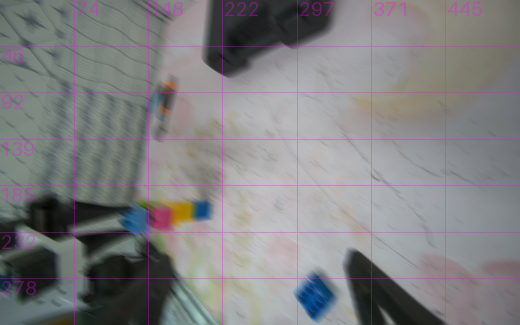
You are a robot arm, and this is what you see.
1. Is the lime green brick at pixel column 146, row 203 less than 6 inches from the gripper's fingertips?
No.
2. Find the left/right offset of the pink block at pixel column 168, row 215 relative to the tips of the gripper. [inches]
Looks like 5.9 inches left.
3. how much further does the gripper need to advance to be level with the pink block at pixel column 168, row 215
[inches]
6.6 inches more.
